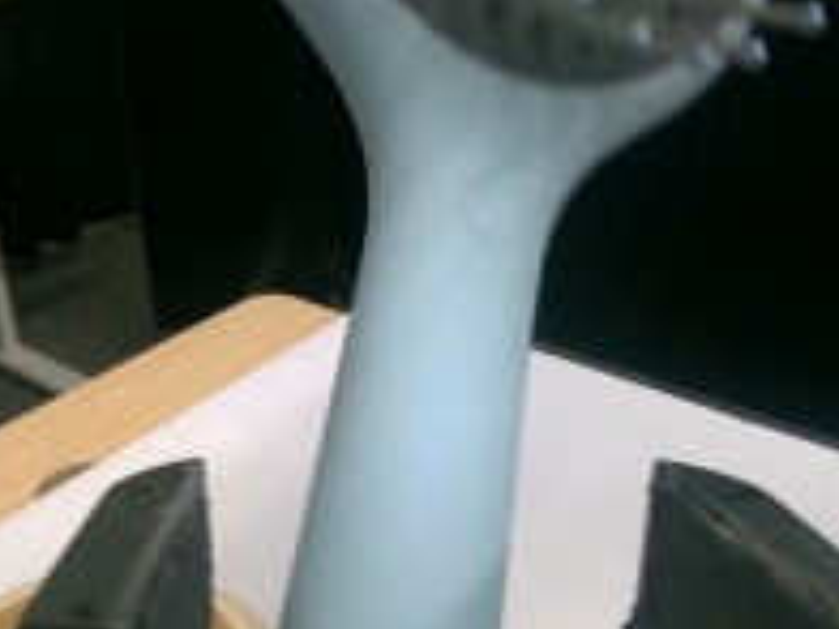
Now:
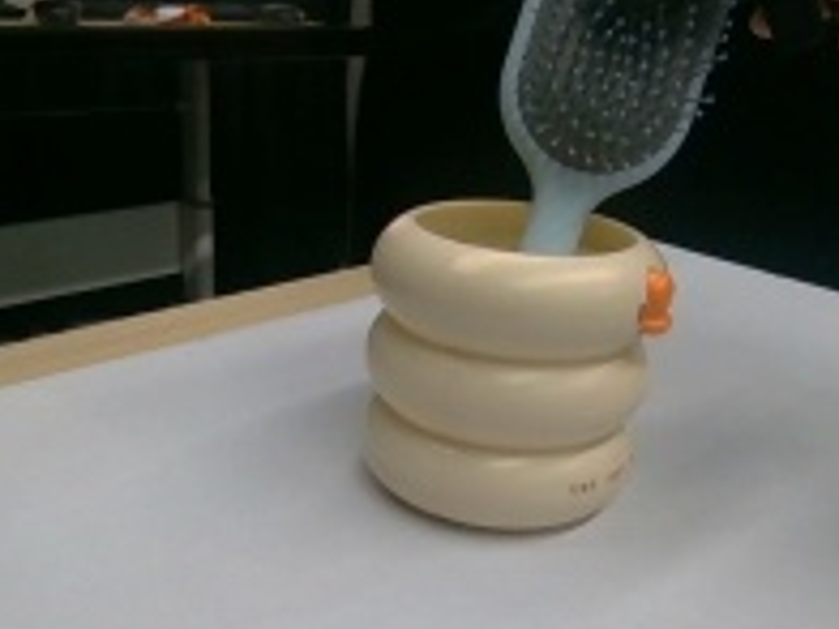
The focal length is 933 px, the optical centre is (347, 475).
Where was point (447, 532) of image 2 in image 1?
out of view
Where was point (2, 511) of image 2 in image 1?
out of view
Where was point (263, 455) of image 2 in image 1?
out of view
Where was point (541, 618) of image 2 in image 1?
out of view
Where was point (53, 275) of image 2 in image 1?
out of view
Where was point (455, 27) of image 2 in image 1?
out of view
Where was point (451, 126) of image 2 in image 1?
[225, 79]
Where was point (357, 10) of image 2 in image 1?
out of view
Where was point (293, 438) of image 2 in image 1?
out of view
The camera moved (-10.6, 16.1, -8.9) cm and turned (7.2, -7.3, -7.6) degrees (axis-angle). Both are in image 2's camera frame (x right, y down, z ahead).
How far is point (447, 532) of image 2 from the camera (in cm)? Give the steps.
In image 1: out of view, so can't triangulate
Depth by eye ≈ 33.5 cm
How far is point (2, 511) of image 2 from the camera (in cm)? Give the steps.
In image 1: out of view, so can't triangulate
Depth by eye ≈ 32.9 cm
